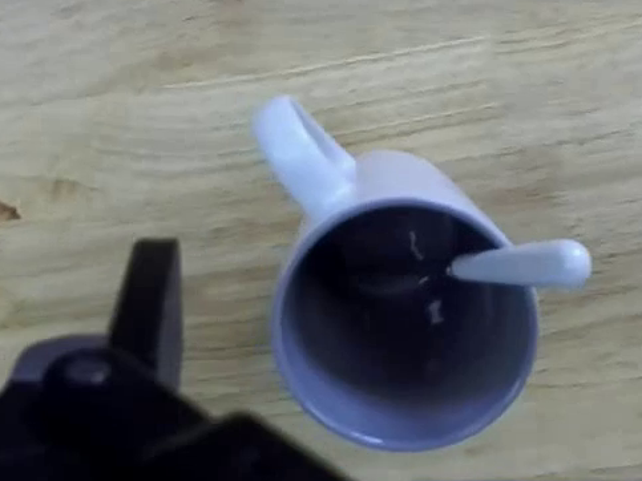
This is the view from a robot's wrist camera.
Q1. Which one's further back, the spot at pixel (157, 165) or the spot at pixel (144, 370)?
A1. spot at pixel (157, 165)

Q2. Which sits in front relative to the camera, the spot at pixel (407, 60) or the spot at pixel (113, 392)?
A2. spot at pixel (113, 392)

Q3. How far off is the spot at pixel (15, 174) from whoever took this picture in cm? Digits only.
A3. 43.5

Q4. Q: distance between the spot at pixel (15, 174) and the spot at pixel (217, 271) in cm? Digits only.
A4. 10.2

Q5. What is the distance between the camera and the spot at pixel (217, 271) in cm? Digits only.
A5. 44.3

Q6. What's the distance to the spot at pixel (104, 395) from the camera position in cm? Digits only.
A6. 11.1

